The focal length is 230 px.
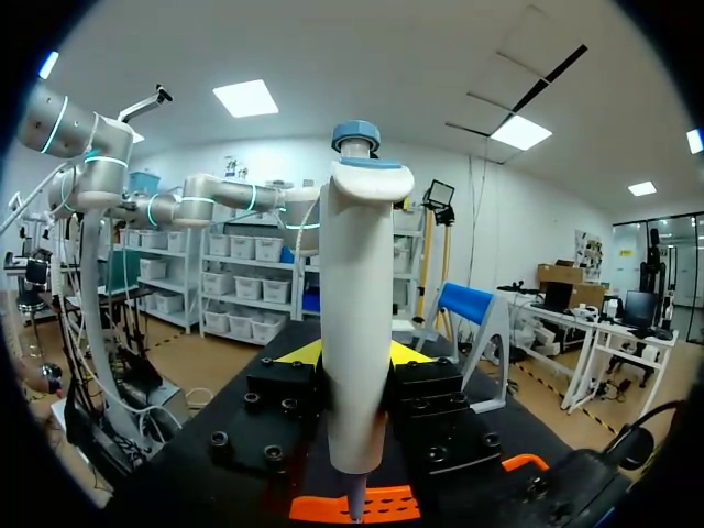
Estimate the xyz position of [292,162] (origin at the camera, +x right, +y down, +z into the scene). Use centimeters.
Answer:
(-83.3, -122.2, 272.7)

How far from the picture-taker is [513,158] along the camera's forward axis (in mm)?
2545

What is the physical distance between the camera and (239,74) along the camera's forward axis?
141.1 cm

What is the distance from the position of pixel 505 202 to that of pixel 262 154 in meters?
3.445

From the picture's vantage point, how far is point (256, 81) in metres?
1.554

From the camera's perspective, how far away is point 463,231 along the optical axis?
273.3 cm

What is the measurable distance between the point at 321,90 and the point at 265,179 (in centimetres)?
138.0

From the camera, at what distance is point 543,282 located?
2590 millimetres

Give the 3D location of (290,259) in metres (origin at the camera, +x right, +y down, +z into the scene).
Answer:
(-0.655, 0.014, 2.247)

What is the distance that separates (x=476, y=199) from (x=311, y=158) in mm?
2228

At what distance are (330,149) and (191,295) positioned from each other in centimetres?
253.8

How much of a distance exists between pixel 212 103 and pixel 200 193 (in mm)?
2219

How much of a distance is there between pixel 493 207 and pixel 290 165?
2.767 m

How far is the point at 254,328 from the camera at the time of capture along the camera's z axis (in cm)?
212.5

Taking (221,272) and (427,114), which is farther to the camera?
(221,272)

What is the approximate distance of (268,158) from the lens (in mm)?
2723

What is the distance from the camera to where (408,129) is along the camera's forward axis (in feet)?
7.910

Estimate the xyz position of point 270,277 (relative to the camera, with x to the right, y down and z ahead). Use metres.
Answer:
(-1.023, 0.237, 2.599)

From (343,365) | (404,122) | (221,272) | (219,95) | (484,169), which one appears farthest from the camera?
(484,169)

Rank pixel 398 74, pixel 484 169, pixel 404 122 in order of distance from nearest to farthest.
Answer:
pixel 398 74, pixel 404 122, pixel 484 169

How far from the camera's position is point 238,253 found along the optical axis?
2201 mm

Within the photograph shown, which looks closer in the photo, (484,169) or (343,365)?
(343,365)

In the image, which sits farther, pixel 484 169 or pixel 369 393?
pixel 484 169
